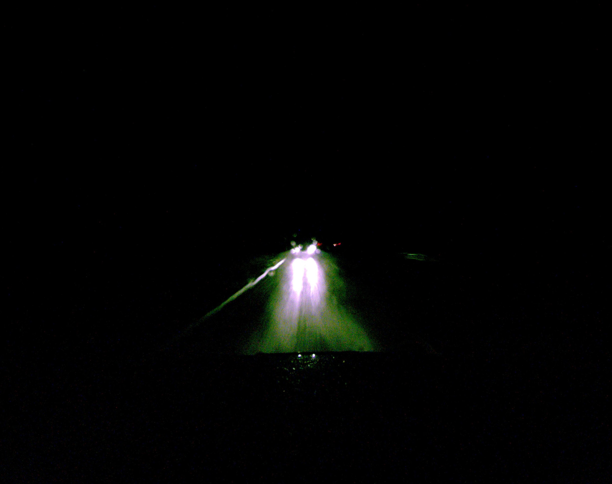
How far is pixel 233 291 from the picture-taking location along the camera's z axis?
267 inches

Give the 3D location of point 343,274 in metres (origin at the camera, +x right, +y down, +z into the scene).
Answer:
(1.81, 1.52, 10.77)

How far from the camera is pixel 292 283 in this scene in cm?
869

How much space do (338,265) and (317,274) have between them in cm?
446

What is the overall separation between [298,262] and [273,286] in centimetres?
933

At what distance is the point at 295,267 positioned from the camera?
46.4ft

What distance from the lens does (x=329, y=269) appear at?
1313 cm

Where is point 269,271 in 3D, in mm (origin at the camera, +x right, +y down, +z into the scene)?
(-2067, 1506, 11945)

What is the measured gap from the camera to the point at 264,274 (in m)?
10.7

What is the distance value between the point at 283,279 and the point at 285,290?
219 cm

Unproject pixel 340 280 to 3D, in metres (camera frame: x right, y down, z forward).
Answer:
(1.43, 1.54, 9.31)

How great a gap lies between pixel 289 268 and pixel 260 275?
12.4 feet

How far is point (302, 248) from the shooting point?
2433cm

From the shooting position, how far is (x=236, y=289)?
714 centimetres

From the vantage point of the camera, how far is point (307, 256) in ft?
80.8

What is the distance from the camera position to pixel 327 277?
10010mm
